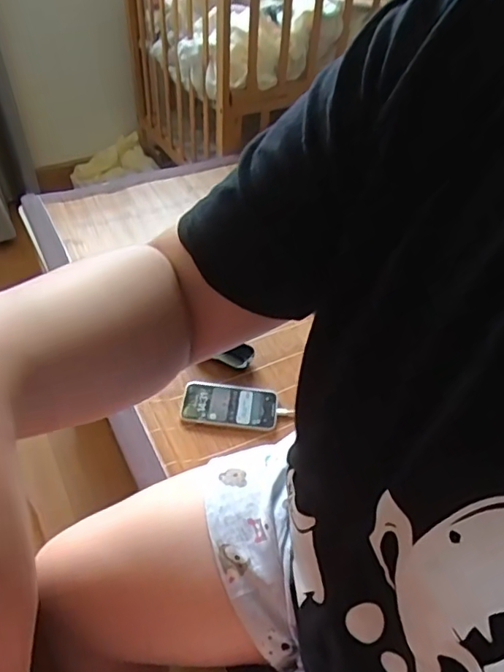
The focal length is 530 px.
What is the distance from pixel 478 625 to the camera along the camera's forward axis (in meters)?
0.238

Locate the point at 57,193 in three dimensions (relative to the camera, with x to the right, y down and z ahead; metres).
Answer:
(-0.449, -0.328, 1.225)

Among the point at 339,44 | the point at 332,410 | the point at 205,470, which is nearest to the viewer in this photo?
the point at 332,410

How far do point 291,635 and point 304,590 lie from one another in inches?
5.37

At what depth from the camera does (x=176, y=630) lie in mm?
528

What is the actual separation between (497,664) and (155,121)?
6.982 ft

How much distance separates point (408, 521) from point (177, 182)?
1172mm

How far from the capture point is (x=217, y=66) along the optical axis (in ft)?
4.938

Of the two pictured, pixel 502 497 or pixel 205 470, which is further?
pixel 205 470

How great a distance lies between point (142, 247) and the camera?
34.6cm

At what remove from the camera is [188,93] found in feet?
5.695

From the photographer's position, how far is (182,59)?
5.390 feet

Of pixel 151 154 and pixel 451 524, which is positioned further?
pixel 151 154

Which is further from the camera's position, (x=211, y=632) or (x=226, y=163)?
(x=226, y=163)

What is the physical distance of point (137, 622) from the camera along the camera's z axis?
1.712 feet

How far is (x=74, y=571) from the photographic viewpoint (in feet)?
1.738

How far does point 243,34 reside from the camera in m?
1.544

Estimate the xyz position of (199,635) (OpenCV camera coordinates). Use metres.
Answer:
(-0.052, 0.299, 0.530)

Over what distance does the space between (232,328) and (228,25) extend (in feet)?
4.415

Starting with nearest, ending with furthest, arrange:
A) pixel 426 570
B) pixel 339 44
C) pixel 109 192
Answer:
pixel 426 570 → pixel 109 192 → pixel 339 44

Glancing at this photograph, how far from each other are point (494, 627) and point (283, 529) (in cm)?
30.4

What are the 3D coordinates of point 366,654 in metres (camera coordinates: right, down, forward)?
(0.073, 0.202, 0.337)

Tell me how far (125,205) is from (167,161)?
1.069 metres
